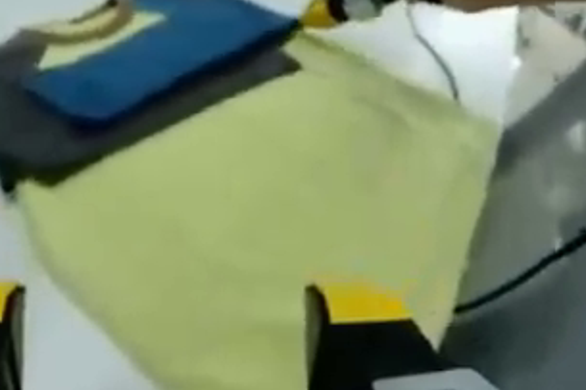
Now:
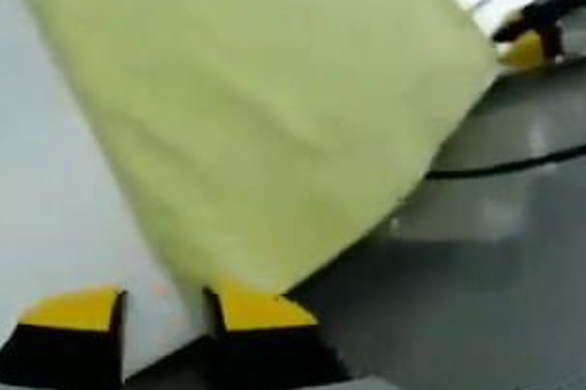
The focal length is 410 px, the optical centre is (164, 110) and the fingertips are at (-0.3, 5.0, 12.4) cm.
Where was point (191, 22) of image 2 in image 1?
[220, 271]
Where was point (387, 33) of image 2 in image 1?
[390, 182]
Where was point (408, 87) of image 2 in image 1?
[424, 227]
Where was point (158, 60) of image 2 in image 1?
[208, 323]
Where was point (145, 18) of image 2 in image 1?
[182, 286]
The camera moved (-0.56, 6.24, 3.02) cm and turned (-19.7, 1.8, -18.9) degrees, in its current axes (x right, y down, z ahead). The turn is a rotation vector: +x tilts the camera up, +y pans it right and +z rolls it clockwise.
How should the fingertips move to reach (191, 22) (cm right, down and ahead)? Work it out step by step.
Match in image 1: (220, 271)
Lens distortion: too large to triangulate
Depth ≈ 19.6 cm
Right of the camera = (x - centre x) × depth / focal length = (191 - 164) × 19.6 / 410 = 1.3 cm
Down from the camera = (y - centre y) × depth / focal length = (22 - 110) × 19.6 / 410 = -4.2 cm
Offset = (right, down, depth) - fingertips = (1.3, -4.2, 19.6) - (-0.3, 5.0, 12.4) = (1.6, -9.2, 7.2) cm
Between the fingers? no
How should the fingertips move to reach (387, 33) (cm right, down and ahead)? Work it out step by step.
Match in image 1: (390, 182)
Lens distortion: too large to triangulate
Depth ≈ 24.6 cm
Right of the camera ≈ 15.2 cm
Down from the camera ≈ -5.2 cm
Offset = (right, down, depth) - fingertips = (15.2, -5.2, 24.6) - (-0.3, 5.0, 12.4) = (15.5, -10.2, 12.2) cm
Between the fingers? no
